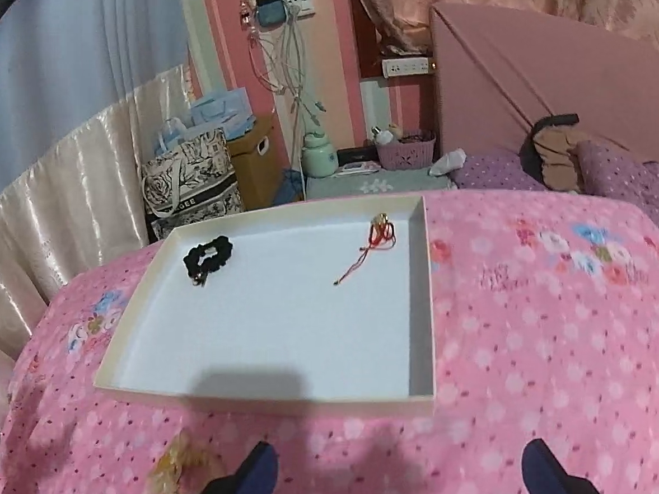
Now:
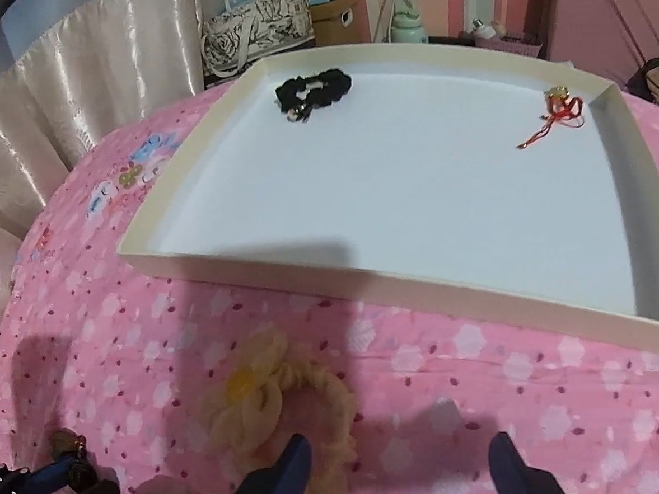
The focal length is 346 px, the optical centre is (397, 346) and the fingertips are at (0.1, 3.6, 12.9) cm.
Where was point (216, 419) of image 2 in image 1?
[156, 485]
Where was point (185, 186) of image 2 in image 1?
[132, 335]
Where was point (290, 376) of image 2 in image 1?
[189, 458]
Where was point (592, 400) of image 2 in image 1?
[368, 458]
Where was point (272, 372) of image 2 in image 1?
[179, 456]
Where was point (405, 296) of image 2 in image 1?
[246, 407]
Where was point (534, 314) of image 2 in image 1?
[326, 408]
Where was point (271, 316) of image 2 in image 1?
[184, 424]
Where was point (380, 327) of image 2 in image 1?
[239, 426]
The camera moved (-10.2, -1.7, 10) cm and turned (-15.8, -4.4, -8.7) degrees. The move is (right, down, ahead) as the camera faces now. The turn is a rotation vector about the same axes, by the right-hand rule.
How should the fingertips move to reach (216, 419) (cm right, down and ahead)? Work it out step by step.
In image 1: (156, 485)
Lens distortion: too large to triangulate
Depth ≈ 14.9 cm
Right of the camera ≈ -8.8 cm
Down from the camera ≈ 3.5 cm
From the fingertips = (right, down, depth) - fingertips = (-8.8, 3.5, 14.9) - (0.1, 3.6, 12.9) = (-8.9, -0.1, 2.0) cm
Between the fingers? no
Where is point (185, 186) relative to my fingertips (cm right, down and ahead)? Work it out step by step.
In image 1: (132, 335)
Lens distortion: too large to triangulate
Depth ≈ 20.2 cm
Right of the camera ≈ -15.9 cm
Down from the camera ≈ -12.0 cm
From the fingertips = (right, down, depth) - fingertips = (-15.9, -12.0, 20.2) - (0.1, 3.6, 12.9) = (-16.0, -15.6, 7.3) cm
Between the fingers? no
